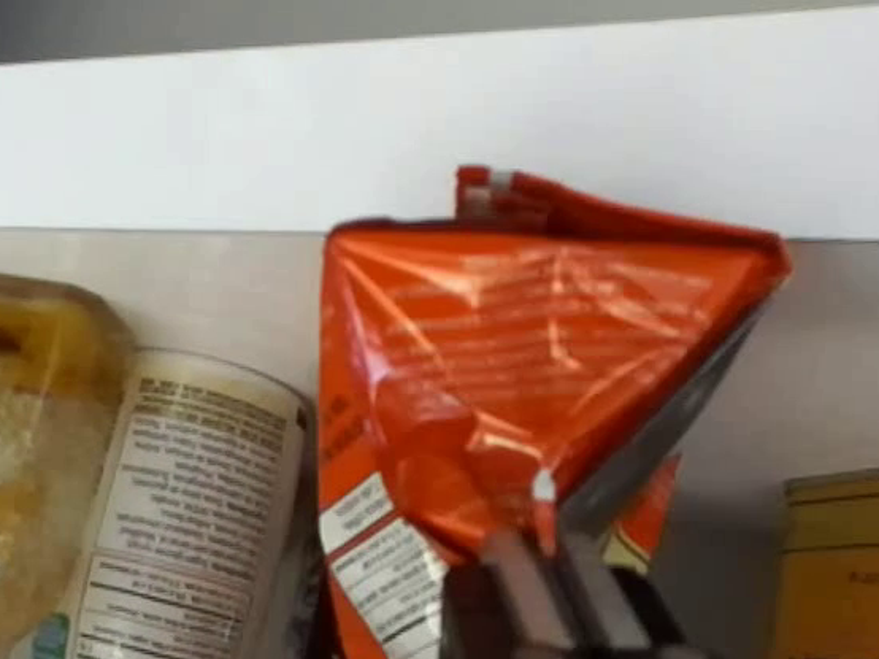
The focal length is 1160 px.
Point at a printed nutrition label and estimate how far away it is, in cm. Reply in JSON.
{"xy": [181, 559], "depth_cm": 29.8}
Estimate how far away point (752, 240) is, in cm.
15.7
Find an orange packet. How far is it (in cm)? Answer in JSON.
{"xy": [519, 318], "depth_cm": 16.2}
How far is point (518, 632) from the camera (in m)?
0.14
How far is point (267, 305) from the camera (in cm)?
26.1
